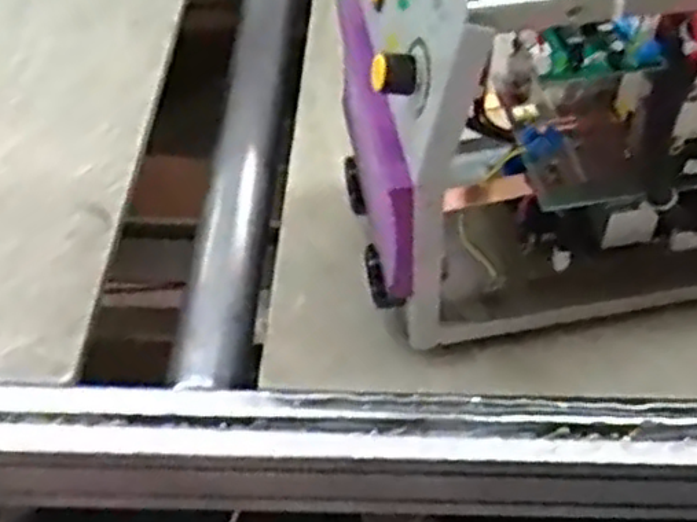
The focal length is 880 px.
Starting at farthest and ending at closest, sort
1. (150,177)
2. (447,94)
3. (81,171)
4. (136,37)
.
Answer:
1. (150,177)
2. (136,37)
3. (81,171)
4. (447,94)

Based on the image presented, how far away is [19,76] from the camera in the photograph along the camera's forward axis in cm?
68.0

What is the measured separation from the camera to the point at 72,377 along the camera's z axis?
1.717 ft

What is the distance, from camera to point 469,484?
508 millimetres

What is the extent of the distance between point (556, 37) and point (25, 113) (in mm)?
418

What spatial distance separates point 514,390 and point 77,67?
0.411 metres

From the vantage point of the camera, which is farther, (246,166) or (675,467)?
(246,166)

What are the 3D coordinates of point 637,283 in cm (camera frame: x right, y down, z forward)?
(17.5, 1.4, 52.2)

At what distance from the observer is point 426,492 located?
0.515 m

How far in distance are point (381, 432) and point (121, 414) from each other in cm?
14.7

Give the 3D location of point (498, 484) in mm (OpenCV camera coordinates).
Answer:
(87, 129, 506)

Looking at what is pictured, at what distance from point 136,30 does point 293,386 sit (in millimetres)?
346

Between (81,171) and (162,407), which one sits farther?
(81,171)

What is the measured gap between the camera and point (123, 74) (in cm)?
67.6

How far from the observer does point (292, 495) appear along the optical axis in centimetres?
52.8

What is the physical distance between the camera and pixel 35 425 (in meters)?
0.510

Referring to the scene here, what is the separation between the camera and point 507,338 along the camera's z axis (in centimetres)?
52.3

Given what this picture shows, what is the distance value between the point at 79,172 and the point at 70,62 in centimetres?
12.3

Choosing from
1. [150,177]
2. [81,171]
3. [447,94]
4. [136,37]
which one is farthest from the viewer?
[150,177]

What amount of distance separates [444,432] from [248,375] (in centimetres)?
13.6

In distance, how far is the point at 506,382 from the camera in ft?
1.713

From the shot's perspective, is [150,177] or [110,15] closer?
[110,15]

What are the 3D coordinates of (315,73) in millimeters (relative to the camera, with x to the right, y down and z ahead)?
(-25, -145, 681)
